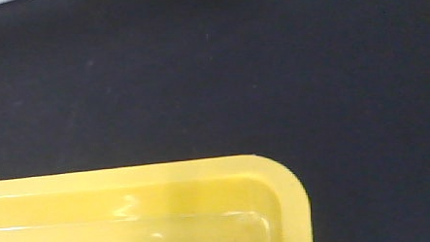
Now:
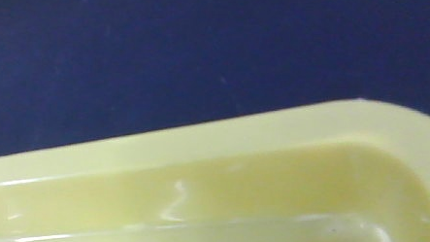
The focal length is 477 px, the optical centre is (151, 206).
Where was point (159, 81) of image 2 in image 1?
[144, 127]
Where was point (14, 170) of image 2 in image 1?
[57, 183]
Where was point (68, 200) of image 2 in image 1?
[90, 202]
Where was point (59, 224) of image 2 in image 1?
[81, 217]
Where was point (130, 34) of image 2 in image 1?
[124, 93]
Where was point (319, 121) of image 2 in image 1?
[232, 164]
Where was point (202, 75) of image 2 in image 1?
[171, 126]
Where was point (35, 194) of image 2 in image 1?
[69, 198]
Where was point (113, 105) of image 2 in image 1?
[113, 141]
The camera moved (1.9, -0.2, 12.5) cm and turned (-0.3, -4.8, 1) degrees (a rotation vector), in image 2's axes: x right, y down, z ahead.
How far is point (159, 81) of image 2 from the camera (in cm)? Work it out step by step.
Match in image 1: (144, 127)
Lens distortion: small
Without the rotation = (144, 127) rotated by (0.3, 4.8, -1) degrees = (183, 124)
Shift in y = 124 - 81 = 43 px
Pixels from centre = 124 - 206 = -82 px
Depth = (focal length * move down - pixels from centre * move ahead) / shift = (477 * (-0.2) - (-82) * 12.5) / 43 = (-95.4 - (-1025)) / 43 = 929.6 / 43 = 21.6 cm
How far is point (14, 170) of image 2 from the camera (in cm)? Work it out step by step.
Match in image 1: (57, 183)
Lens distortion: small
Without the rotation = (57, 183) rotated by (0.3, 4.8, -1) degrees = (98, 182)
Shift in x = 98 - 14 = 84 px
Pixels from centre = 98 - 151 = -53 px
Depth = (focal length * move right - pixels from centre * move ahead) / shift = (477 * 1.9 - (-53) * 12.5) / 84 = (906.3 - (-662.5)) / 84 = 1568.8 / 84 = 18.7 cm
